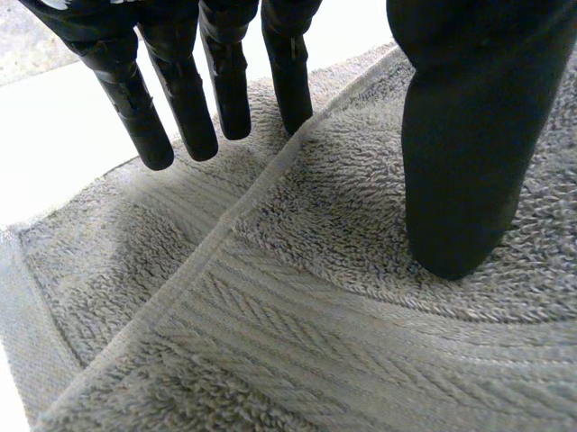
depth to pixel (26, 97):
49 centimetres.
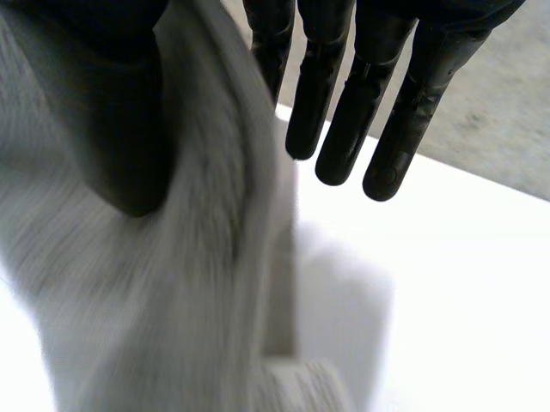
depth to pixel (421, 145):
55 centimetres.
